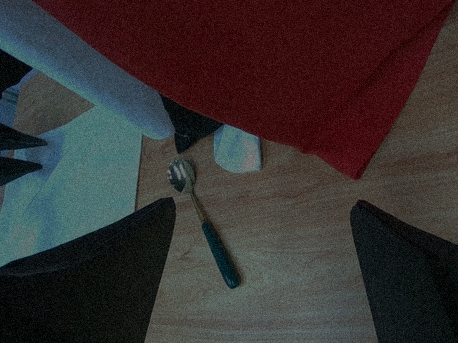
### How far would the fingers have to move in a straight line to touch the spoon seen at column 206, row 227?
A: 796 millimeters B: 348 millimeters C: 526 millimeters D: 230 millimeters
D: 230 millimeters

